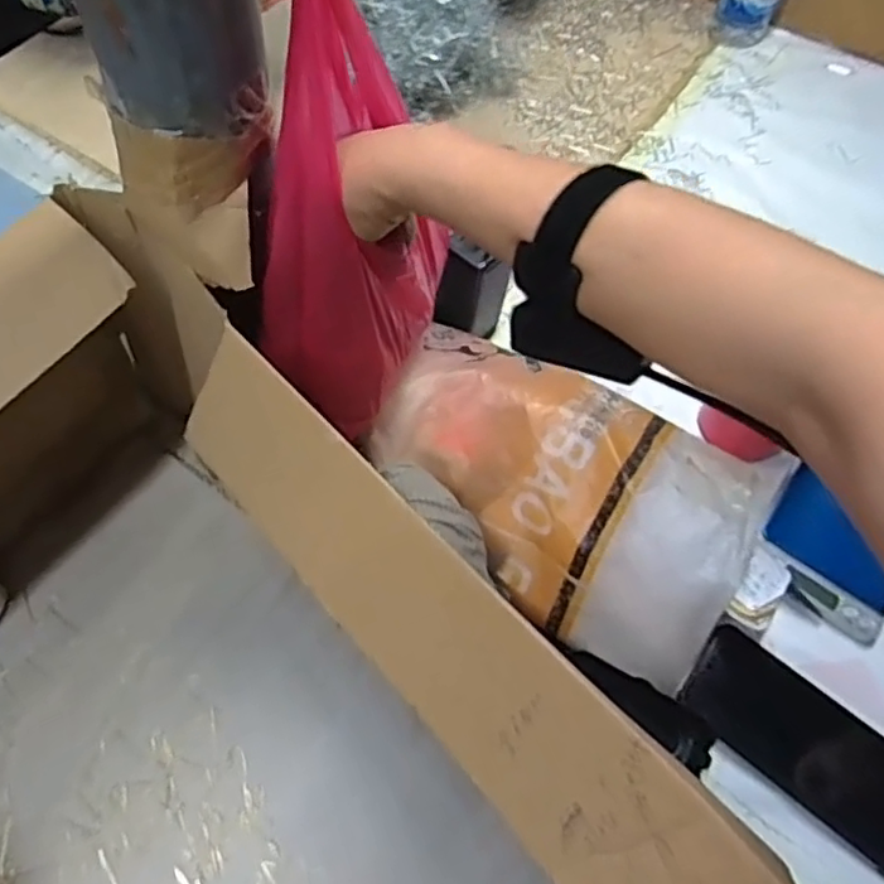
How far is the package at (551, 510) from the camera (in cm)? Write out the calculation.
Edges: (382, 411), (739, 588)
Real span ≈ 29.8 cm
Span in pixels = √((739 - 382)² + (588 - 411)²) = 398 px
Focal length ≈ 750 px
Distance from the camera = focal length · real span / span in pixels = 750 · 29.8 / 398 = 56.2 cm
